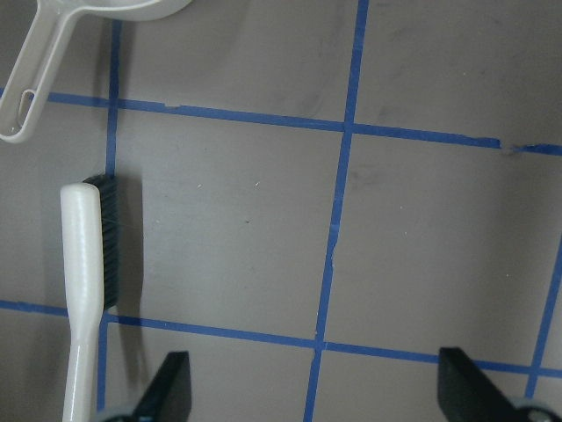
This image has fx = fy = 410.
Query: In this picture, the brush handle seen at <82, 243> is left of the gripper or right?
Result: Left!
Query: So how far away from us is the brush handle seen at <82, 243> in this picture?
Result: It's 39.3cm away.
